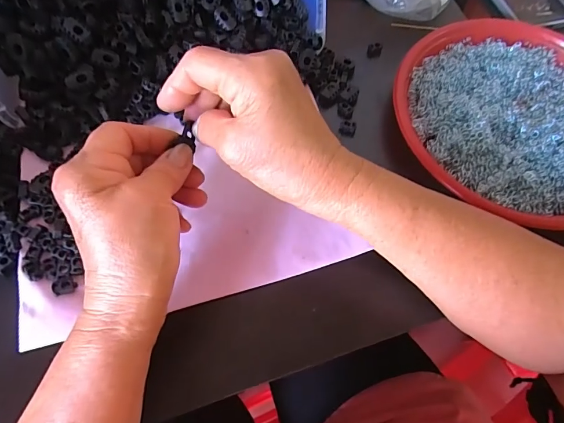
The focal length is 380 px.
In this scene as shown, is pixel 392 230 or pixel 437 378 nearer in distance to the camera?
pixel 392 230

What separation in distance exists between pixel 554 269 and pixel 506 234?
0.114 feet

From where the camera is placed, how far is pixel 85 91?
1.137ft

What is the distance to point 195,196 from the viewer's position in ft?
0.965

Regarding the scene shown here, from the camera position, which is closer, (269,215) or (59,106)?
(269,215)

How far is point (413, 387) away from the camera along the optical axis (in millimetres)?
405

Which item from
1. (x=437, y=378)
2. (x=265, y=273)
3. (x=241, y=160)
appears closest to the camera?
(x=241, y=160)

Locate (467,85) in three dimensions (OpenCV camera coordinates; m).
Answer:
(0.180, -0.122, 0.356)

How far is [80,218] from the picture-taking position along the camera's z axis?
0.714 ft

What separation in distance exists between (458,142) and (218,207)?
0.211 m

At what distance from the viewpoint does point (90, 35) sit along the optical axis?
34.3 cm

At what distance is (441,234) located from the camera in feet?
0.756

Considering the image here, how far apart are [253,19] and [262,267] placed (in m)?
0.244

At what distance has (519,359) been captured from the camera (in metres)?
0.242

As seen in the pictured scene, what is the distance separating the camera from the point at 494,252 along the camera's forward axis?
0.231 m

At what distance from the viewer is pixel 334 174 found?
0.732ft

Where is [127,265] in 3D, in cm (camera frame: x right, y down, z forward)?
(-8.4, 3.0, 21.8)

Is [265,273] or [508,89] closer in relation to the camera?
[265,273]

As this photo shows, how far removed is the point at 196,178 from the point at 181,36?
0.159m

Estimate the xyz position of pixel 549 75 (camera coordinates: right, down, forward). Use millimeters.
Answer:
(278, -142, 374)

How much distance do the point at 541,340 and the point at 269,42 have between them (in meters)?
0.338

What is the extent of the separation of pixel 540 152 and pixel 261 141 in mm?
260

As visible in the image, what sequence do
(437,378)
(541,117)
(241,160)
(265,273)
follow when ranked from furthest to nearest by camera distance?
1. (437,378)
2. (541,117)
3. (265,273)
4. (241,160)
